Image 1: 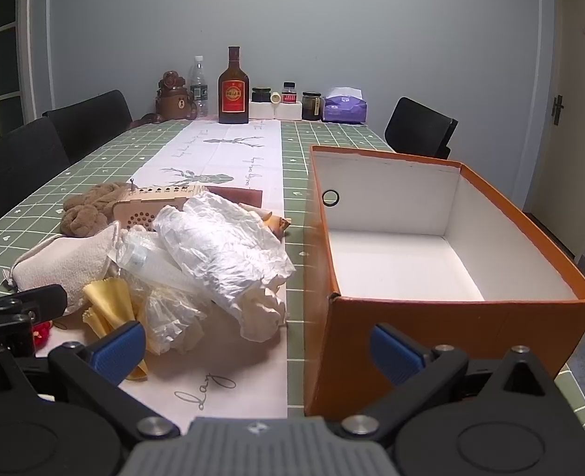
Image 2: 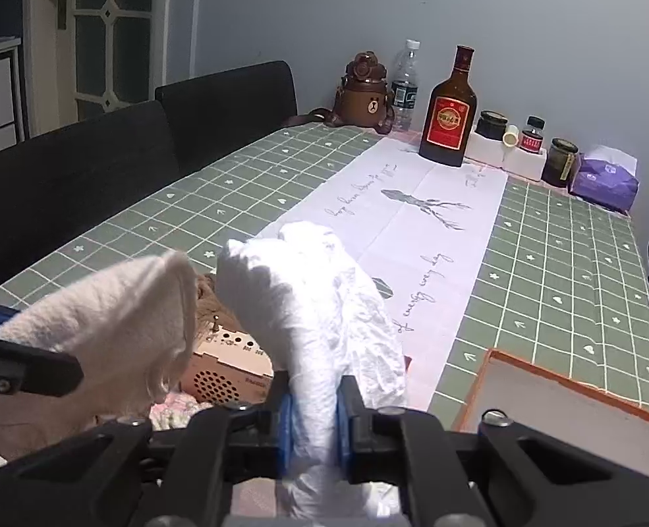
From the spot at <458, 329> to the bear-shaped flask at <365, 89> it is 71cm.
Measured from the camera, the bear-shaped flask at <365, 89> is 109cm away.
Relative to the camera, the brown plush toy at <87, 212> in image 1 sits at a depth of 38cm.
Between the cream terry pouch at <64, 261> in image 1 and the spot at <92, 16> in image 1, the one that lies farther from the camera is the spot at <92, 16> in image 1.
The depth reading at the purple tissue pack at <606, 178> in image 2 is 95cm.
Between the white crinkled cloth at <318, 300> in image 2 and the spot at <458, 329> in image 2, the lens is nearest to the white crinkled cloth at <318, 300> in image 2.
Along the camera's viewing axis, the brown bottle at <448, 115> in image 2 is 96cm out.
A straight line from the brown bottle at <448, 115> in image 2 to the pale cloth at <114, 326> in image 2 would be 91cm long.
